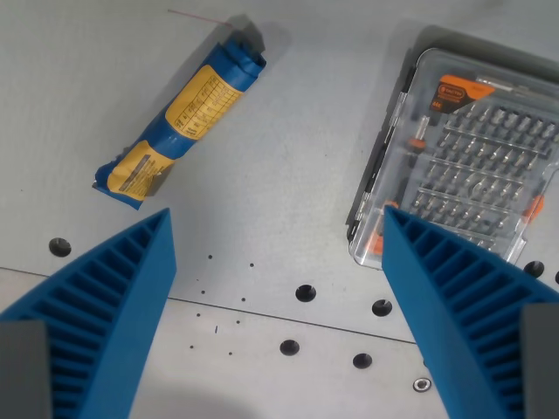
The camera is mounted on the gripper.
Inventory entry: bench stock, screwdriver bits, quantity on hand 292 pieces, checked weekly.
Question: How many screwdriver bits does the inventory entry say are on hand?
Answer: The entry says 292 pieces are on hand.

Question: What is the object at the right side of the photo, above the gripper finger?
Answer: It is a clear plastic case holding rows of small metal bits.

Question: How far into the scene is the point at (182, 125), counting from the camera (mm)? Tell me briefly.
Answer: About 365 mm.

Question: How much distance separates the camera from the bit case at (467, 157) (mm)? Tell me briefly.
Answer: It's about 401 mm away.

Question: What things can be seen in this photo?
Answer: There is a rolled blue and yellow wrapper, a clear case of bits, two blue gripper fingers, and a grey table surface with holes in it.

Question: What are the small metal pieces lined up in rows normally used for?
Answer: They are normally fitted to a screwdriver handle to turn different kinds of screws.

